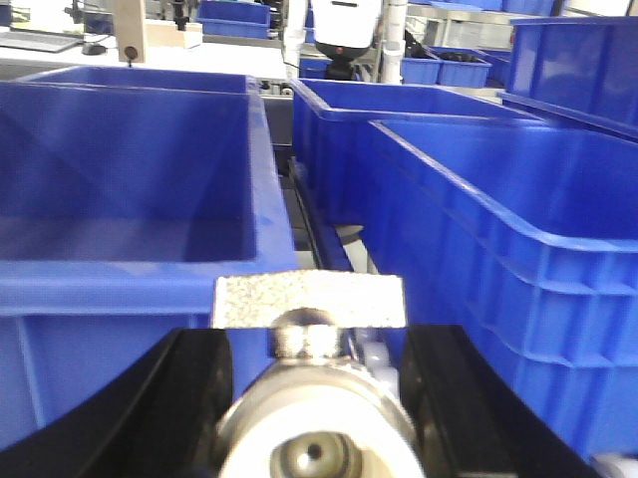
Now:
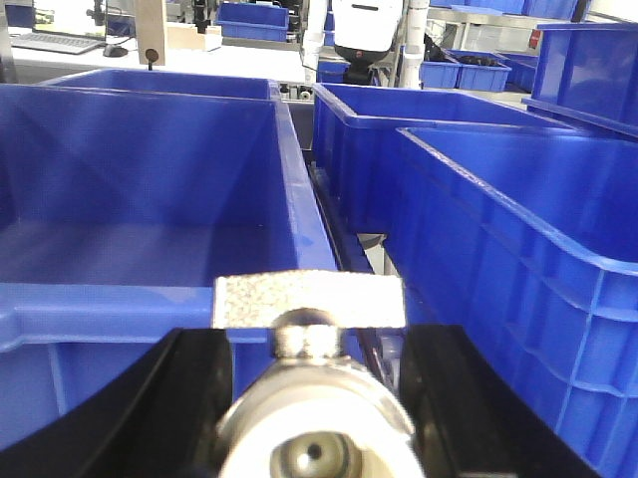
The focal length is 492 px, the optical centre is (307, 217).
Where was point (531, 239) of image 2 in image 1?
[487, 220]
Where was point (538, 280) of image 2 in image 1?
[494, 259]
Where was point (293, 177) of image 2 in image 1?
[261, 167]
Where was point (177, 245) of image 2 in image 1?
[155, 238]
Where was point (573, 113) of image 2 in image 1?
[545, 105]
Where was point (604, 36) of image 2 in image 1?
[574, 30]
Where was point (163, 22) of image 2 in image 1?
[142, 19]
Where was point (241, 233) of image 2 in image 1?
[219, 225]
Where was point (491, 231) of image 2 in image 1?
[454, 215]
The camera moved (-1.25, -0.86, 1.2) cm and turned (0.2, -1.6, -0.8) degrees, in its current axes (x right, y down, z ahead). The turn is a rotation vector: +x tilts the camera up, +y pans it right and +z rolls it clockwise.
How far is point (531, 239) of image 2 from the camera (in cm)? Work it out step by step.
Match in image 1: (487, 220)
Lens distortion: small
Corrected for the turn = (487, 220) rotated by (-0.2, 1.6, 0.8) degrees = (503, 224)
Disparity in x = 503 - 531 = -28 px
Pixels from centre = 503 - 307 = 196 px
Depth = (focal length × move right - pixels from centre × move ahead) / disparity = (492 × (-1.25) - 196 × 1.2) / (-28) = (-615 - 235.2) / (-28) = -850.2 / (-28) = 30.4 cm
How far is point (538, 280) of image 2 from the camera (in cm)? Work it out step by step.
Match in image 1: (494, 259)
Lens distortion: small
Corrected for the turn = (494, 259) rotated by (-0.2, 1.6, 0.8) degrees = (509, 264)
Disparity in x = 509 - 538 = -29 px
Pixels from centre = 509 - 307 = 202 px
Depth = (focal length × move right - pixels from centre × move ahead) / disparity = (492 × (-1.25) - 202 × 1.2) / (-29) = (-615 - 242.4) / (-29) = -857.4 / (-29) = 29.6 cm
